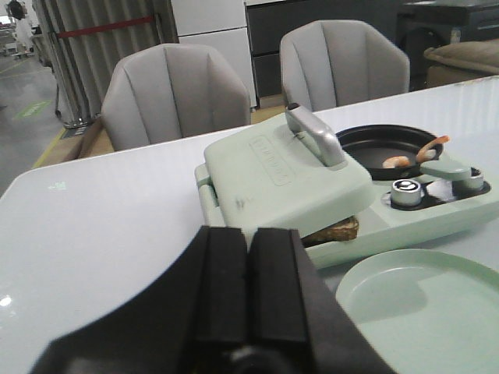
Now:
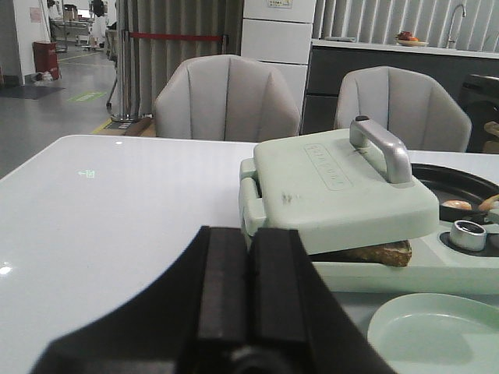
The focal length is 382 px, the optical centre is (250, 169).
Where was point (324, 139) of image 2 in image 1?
[266, 129]
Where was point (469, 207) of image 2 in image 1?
[407, 161]
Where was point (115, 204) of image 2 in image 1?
[87, 237]
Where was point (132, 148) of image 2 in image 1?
[90, 170]
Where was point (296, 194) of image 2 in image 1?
[248, 197]
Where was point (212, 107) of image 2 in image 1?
[160, 101]
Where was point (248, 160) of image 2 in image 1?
[201, 166]
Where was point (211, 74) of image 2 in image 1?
[150, 69]
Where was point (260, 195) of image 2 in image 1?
[218, 203]
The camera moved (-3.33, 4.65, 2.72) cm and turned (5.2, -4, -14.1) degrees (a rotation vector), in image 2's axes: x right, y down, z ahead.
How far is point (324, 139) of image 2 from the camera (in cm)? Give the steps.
In image 1: (266, 129)
Lens distortion: small
Without the rotation = (266, 129) rotated by (-5.2, 4, 14.1) degrees = (297, 172)
Shift in y = 172 − 139 = 33 px
Pixels from centre = 172 − 169 = 3 px
Depth = (focal length × move down − pixels from centre × move ahead) / shift = (382 × 4.65 − 3 × 2.72) / 33 = (1776.3 − 8.16) / 33 = 1768.14 / 33 = 53.6 cm
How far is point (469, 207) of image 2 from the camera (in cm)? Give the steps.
In image 1: (407, 161)
Lens distortion: small
Without the rotation = (407, 161) rotated by (-5.2, 4, 14.1) degrees = (433, 239)
Shift in x = 433 − 469 = -36 px
Pixels from centre = 433 − 250 = 183 px
Depth = (focal length × move right − pixels from centre × move ahead) / shift = (382 × (-3.33) − 183 × 2.72) / (-36) = (-1272.06 − 497.76) / (-36) = -1769.82 / (-36) = 49.2 cm
